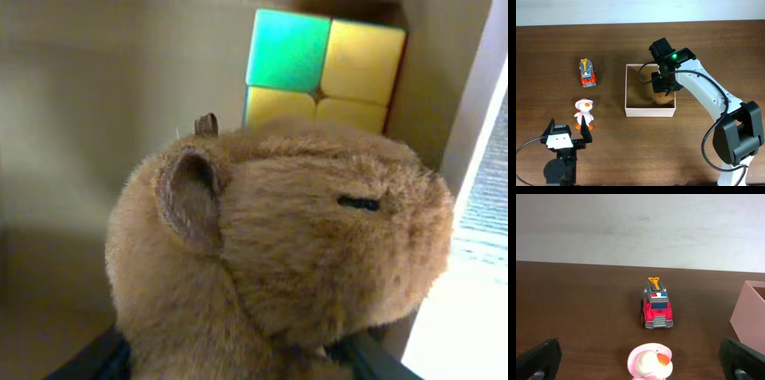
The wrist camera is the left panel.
For this image, determine the depth of the coloured cube at pixel [326, 68]. I need it in millimeters. A rough figure will do. Format: JSON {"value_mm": 116}
Estimate how far from the lens the plush at pixel [293, 243] is. I need it in millimeters. A rough figure will do. Format: JSON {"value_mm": 68}
Check whether the distance from the camera to point [146, 240] exceeds 40 millimetres. Format: JSON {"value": true}
farther from camera: point [75, 272] than point [273, 265]? Format: JSON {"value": true}
Length of the straight line joining point [146, 240] and the plush at pixel [293, 243]? I need it in millimeters. A rough figure will do. Format: JSON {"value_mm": 30}
Calculate the distance from the coloured cube at pixel [326, 68] to point [273, 265]. I need it in millimeters. A rough figure will do. Format: JSON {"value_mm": 77}
ok so point [465, 117] and point [272, 247], which one is further away from the camera in this shot
Format: JSON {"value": "point [465, 117]"}
how far away is point [467, 262] from point [272, 247]
I need it in millimeters. A rough figure will do. Format: JSON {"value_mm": 174}
